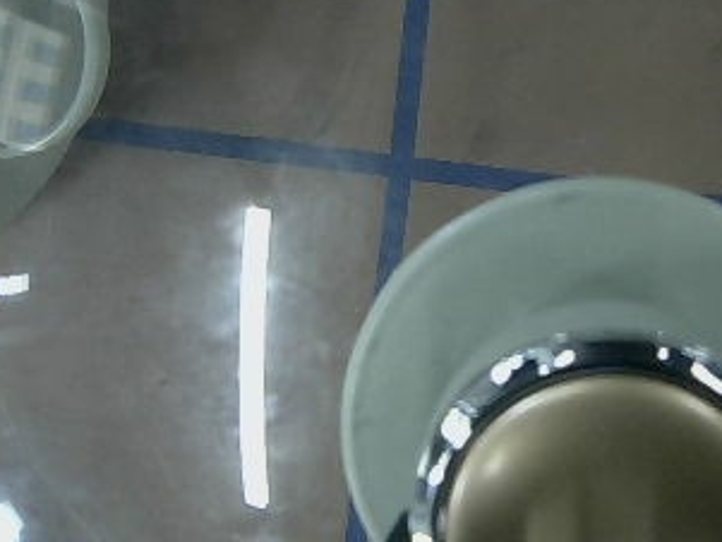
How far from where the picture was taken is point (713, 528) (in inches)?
4.86

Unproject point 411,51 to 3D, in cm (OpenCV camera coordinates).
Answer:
(2.0, -8.8, 44.2)

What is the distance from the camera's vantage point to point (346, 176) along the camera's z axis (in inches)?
17.27

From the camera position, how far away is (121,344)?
45.5 cm

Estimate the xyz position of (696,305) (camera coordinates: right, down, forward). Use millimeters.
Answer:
(43, 5, 141)

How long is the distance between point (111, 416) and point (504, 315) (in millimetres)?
344

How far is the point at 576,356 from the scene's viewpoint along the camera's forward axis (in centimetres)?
12.7

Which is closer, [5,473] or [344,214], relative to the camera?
[5,473]

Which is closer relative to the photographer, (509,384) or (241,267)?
(509,384)

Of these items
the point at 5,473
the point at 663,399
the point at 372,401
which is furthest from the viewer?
the point at 5,473

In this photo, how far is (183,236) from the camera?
1.452ft

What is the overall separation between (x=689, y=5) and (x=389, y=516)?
1.080ft

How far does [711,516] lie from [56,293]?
0.362 meters

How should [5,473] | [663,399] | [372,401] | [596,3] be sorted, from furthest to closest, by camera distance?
1. [596,3]
2. [5,473]
3. [372,401]
4. [663,399]

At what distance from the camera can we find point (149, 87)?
0.422 meters

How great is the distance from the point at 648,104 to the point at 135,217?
0.680ft

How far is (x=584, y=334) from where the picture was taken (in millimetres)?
129

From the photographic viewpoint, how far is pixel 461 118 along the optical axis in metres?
0.447

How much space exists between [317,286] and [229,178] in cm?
5.4

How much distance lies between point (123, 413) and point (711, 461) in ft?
1.196

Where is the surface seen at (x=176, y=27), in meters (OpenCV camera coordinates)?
(-0.066, -0.088, 0.405)

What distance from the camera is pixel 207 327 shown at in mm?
450

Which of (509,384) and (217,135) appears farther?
(217,135)
